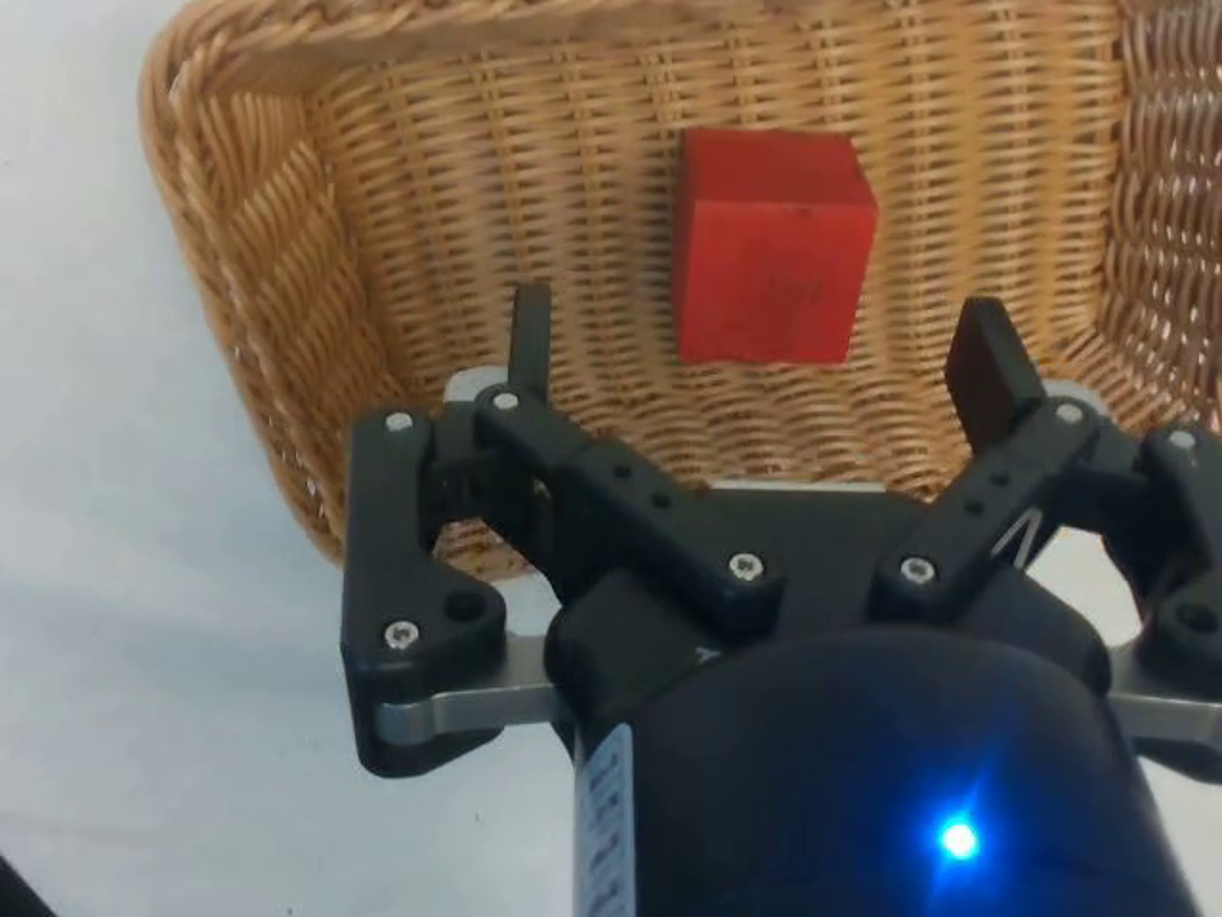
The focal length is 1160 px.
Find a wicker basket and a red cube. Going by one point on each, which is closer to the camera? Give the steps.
Wicker basket: pixel (371, 163), depth ≈ 35.0 cm
Red cube: pixel (774, 211), depth ≈ 30.7 cm
Comparison: 30.7 < 35.0
Answer: red cube
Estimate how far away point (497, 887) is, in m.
0.62
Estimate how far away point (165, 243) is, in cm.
37.9
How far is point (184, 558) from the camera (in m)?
0.47
